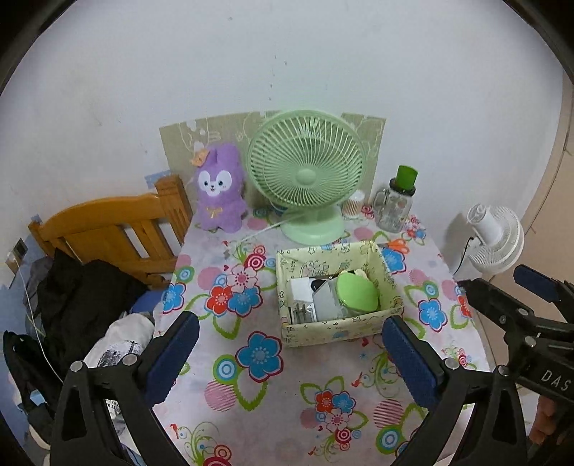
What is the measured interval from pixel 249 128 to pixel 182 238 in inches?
15.76

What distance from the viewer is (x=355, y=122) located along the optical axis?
48.0 cm

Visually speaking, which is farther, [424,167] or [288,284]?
[424,167]

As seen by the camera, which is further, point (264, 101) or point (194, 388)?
point (264, 101)

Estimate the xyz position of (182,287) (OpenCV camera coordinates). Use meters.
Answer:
(-0.242, 0.085, 0.454)

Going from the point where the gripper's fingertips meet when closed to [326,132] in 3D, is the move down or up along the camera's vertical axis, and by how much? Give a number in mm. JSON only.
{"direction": "up", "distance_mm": 219}

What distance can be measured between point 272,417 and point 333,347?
0.539ft

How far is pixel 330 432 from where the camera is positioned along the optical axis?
0.851 ft

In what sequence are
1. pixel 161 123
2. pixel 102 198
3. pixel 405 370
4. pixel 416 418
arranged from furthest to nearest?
1. pixel 102 198
2. pixel 161 123
3. pixel 416 418
4. pixel 405 370

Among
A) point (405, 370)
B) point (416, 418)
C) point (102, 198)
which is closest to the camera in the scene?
point (405, 370)

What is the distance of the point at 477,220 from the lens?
22.12 inches

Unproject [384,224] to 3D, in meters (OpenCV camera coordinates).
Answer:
(0.263, -0.070, 0.568)

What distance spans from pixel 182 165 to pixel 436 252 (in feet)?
2.456

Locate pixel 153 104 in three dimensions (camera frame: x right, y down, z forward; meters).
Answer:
(-0.340, -0.366, 0.381)

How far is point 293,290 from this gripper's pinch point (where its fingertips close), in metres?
0.246

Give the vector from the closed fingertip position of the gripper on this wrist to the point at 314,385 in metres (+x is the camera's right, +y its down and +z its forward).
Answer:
(0.042, 0.193, 0.189)

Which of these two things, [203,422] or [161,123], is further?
[161,123]

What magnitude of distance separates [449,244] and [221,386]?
42.79 inches

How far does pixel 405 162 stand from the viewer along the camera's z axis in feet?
1.857

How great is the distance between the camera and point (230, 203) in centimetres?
52.6

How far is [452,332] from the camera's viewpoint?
360 mm

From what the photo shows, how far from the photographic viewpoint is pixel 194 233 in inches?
22.54

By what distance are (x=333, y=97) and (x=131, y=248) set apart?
84.1 centimetres

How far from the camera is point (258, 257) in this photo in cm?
51.4

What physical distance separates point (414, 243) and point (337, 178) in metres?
0.340

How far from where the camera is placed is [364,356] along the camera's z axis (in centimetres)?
35.0

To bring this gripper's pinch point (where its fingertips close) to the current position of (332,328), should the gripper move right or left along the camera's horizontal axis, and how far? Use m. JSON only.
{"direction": "right", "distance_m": 0.064}
